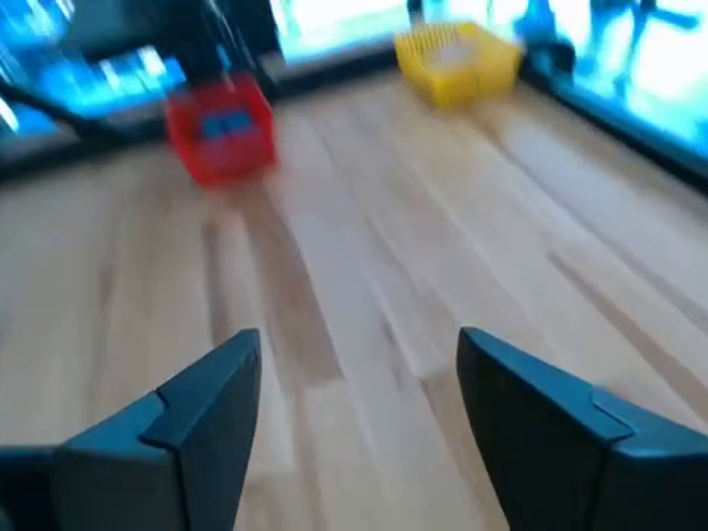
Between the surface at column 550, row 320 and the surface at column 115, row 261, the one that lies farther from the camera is the surface at column 115, row 261.
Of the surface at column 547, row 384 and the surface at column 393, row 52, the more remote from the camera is the surface at column 393, row 52.
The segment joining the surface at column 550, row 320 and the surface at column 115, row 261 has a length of 38.7 cm.
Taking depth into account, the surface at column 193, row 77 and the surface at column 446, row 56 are 31.2 cm apart.
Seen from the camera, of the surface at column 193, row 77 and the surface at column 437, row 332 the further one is the surface at column 193, row 77.
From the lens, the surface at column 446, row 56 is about 55.9 cm away.
